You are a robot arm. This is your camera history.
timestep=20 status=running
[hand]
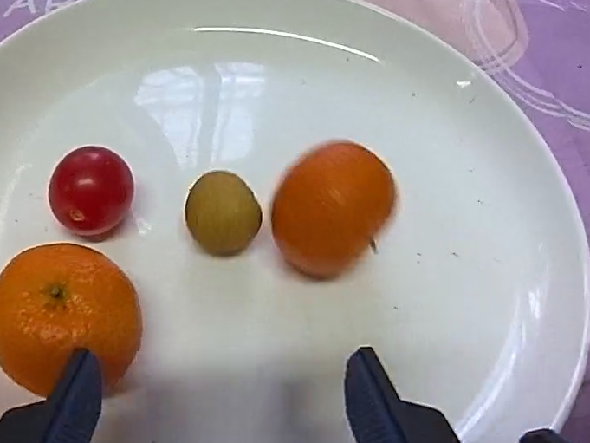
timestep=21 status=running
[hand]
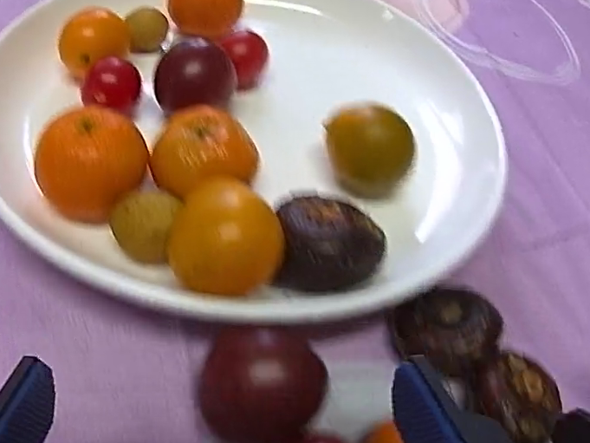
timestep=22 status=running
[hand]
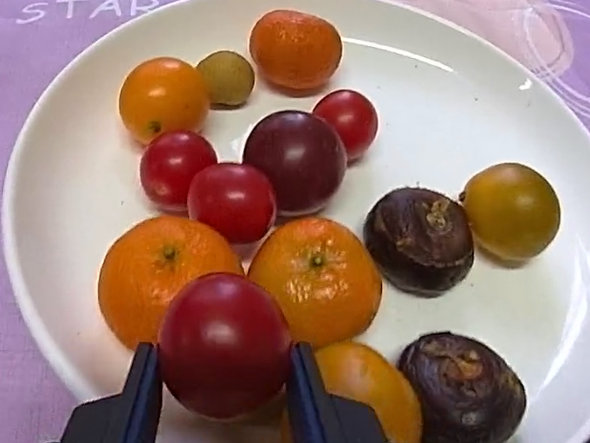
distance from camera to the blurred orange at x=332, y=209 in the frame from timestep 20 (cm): 16.3
